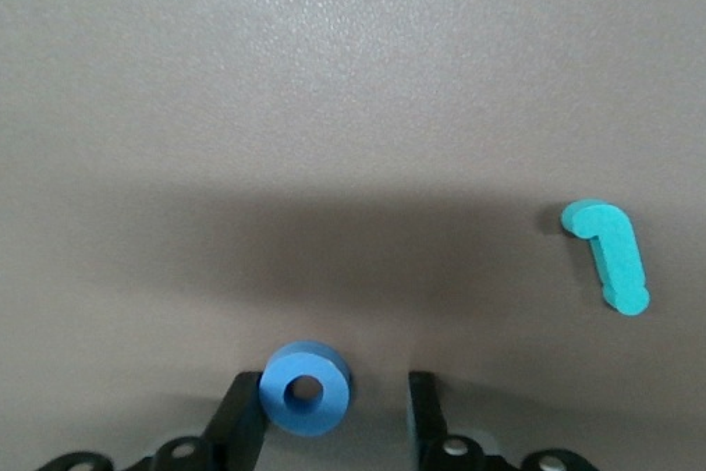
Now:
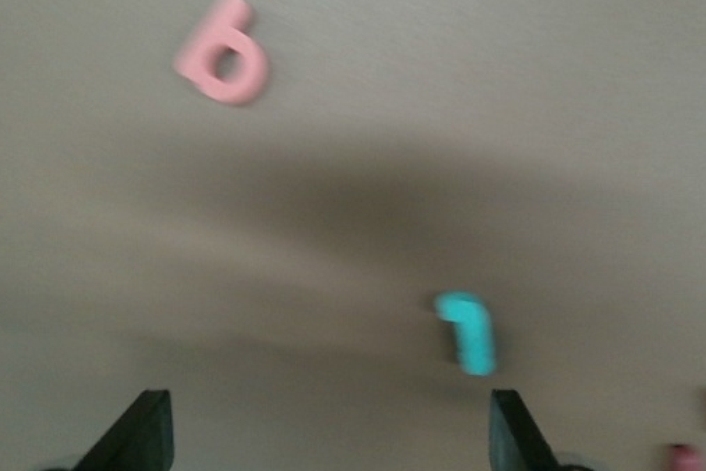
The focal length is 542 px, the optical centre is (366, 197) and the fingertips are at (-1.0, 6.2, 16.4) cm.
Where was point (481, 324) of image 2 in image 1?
[623, 237]
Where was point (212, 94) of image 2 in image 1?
out of view
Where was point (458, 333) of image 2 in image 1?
[599, 255]
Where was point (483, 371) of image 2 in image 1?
[637, 307]
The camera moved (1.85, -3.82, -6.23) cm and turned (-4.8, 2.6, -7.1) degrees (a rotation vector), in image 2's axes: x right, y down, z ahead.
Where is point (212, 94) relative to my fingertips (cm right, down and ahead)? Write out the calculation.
Same point in image 1: out of view, so can't triangulate
Depth by eye ~ 18.4 cm
Right of the camera = (x - centre x) * depth / focal length = (212 - 366) * 18.4 / 542 = -5.2 cm
Down from the camera = (y - centre y) * depth / focal length = (94 - 197) * 18.4 / 542 = -3.5 cm
From the fingertips = (right, down, depth) - fingertips = (-5.2, -3.5, 18.4) - (-1.0, 6.2, 16.4) = (-4.2, -9.7, 2.0) cm
If I closed now, would that point be between the fingertips? no
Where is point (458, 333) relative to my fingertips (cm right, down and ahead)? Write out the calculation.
Same point in image 1: (599, 255)
Lens distortion: small
With the camera's turn undone = (599, 255) rotated by (4.8, -2.6, 7.1) degrees = (563, 235)
Disparity in x = 563 - 458 = 105 px
Pixels from centre = 563 - 366 = 197 px
Depth = (focal length * move right - pixels from centre * move ahead) / disparity = (542 * 1.85 - 197 * (-6.23)) / 105 = (1002.7 - (-1227.31)) / 105 = 2230.01 / 105 = 21.2 cm
Right of the camera = (x - centre x) * depth / focal length = (458 - 366) * 21.2 / 542 = 3.6 cm
Down from the camera = (y - centre y) * depth / focal length = (333 - 197) * 21.2 / 542 = 5.3 cm
From the fingertips = (right, down, depth) - fingertips = (3.6, 5.3, 21.2) - (-1.0, 6.2, 16.4) = (4.6, -0.9, 4.8) cm
If I closed now, would that point be between the fingertips? no
